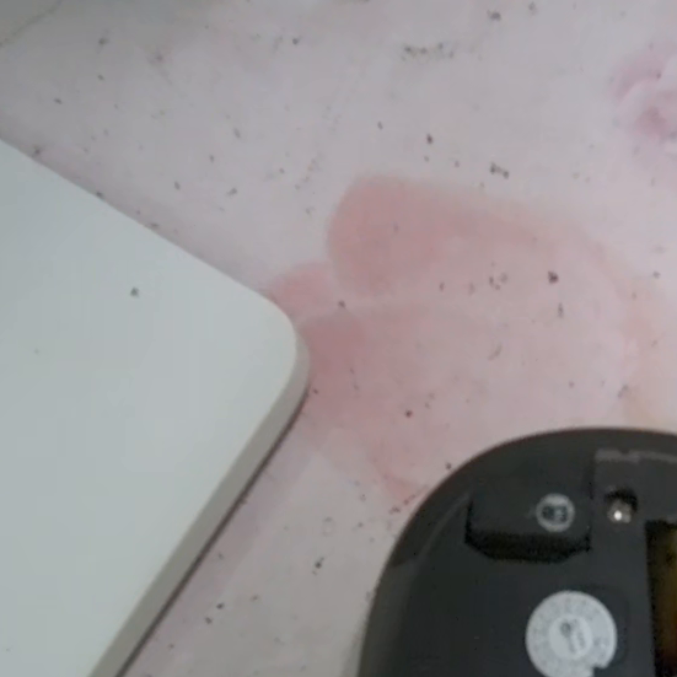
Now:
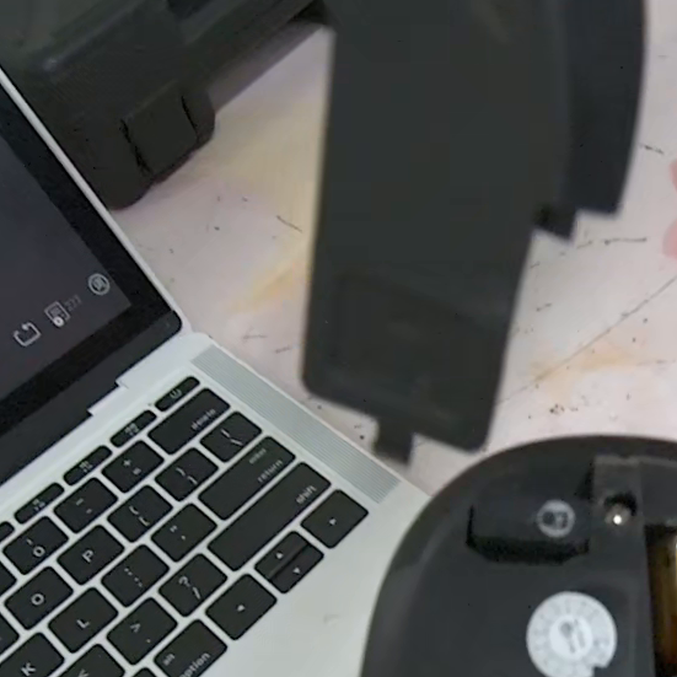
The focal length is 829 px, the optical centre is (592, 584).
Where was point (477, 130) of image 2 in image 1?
out of view
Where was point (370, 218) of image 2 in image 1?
out of view
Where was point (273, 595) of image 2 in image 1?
out of view
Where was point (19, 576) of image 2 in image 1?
out of view
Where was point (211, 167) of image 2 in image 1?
out of view
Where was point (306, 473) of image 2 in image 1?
out of view
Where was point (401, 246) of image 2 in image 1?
out of view
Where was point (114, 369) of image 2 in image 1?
out of view
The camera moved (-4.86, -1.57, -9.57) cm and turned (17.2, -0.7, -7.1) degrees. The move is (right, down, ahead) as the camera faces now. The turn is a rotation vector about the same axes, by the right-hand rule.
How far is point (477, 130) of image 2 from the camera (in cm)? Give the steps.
Match in image 1: out of view, so can't triangulate
Depth ≈ 6.5 cm
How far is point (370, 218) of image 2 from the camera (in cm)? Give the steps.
Match in image 1: out of view, so can't triangulate
Depth ≈ 6.9 cm
